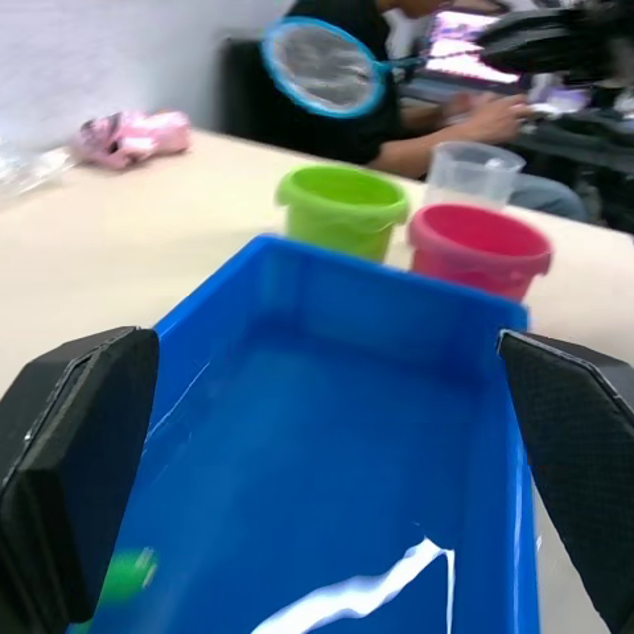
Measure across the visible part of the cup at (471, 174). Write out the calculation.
Physical span ≈ 9.0 cm
Opposite edges: (429, 171), (515, 178)
Apparent span = sqrt((515 - 429)^2 + (178 - 171)^2) = 86 px
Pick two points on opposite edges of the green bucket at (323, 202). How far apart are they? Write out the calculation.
Physical span ≈ 10.4 cm
Opposite edges: (277, 190), (397, 223)
Apparent span = sqrt((397 - 277)^2 + (223 - 190)^2) = 124 px
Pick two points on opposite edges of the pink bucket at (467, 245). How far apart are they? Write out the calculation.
Physical span ≈ 10.8 cm
Opposite edges: (409, 229), (548, 268)
Apparent span = sqrt((548 - 409)^2 + (268 - 229)^2) = 144 px
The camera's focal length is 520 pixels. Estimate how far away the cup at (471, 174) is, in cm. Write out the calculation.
Depth = focal length * physical span / apparent span = 520 * 9.0 / 86 = 54.4 cm
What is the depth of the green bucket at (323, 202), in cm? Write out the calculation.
Depth = focal length * physical span / apparent span = 520 * 10.4 / 124 = 43.6 cm
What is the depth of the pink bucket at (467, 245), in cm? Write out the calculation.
Depth = focal length * physical span / apparent span = 520 * 10.8 / 144 = 39.0 cm
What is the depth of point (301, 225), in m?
0.44
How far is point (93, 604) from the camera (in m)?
0.07
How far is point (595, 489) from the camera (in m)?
0.07
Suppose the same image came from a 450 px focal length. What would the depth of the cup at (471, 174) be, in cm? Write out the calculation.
Depth = focal length * physical span / apparent span = 450 * 9.0 / 86 = 47.1 cm
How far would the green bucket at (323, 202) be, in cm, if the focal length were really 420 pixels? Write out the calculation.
Depth = focal length * physical span / apparent span = 420 * 10.4 / 124 = 35.2 cm
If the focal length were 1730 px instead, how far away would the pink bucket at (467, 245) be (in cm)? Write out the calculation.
Depth = focal length * physical span / apparent span = 1730 * 10.8 / 144 = 129.8 cm
